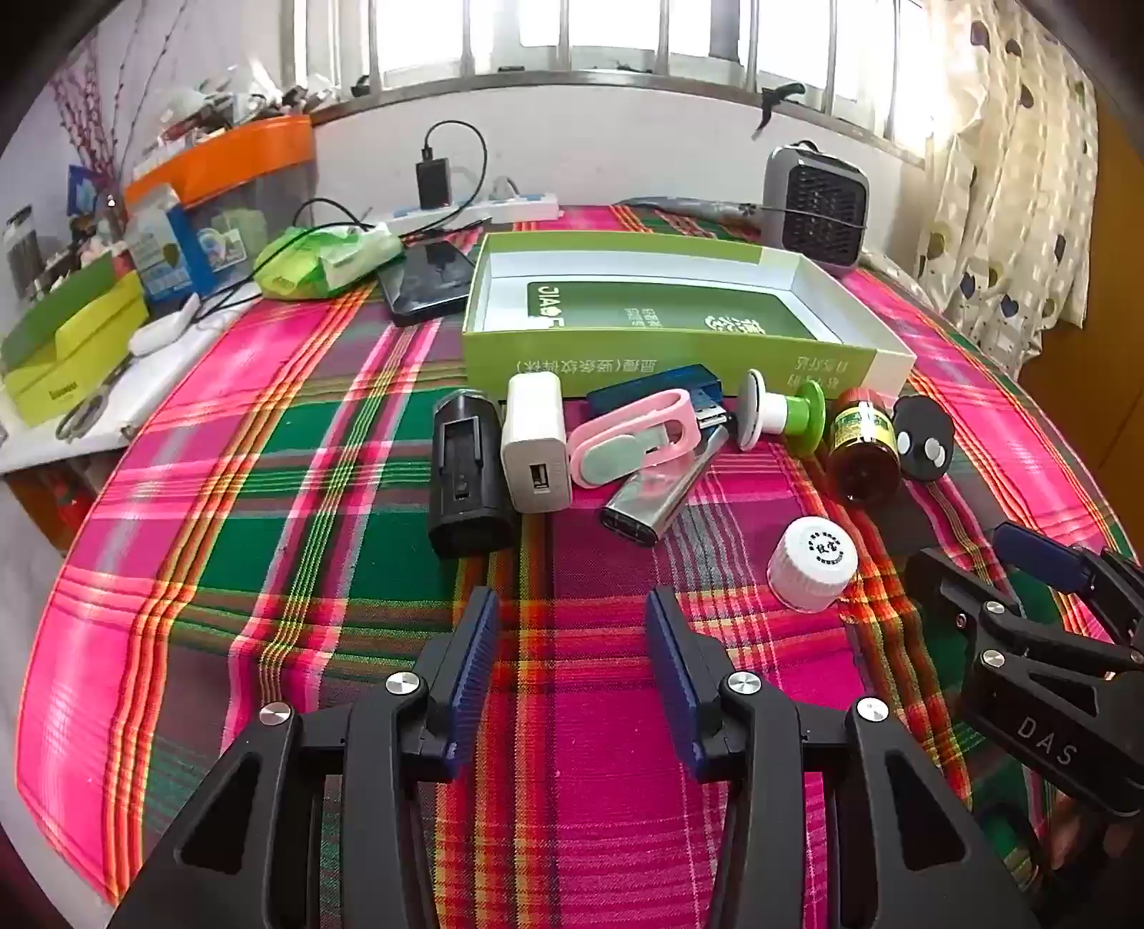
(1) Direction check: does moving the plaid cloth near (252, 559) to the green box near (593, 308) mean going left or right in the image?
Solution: right
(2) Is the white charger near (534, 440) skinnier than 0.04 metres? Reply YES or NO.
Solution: YES
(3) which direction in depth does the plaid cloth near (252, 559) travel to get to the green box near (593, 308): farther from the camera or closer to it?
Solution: farther
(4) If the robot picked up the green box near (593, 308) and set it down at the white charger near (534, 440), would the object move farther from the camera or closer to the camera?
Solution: closer
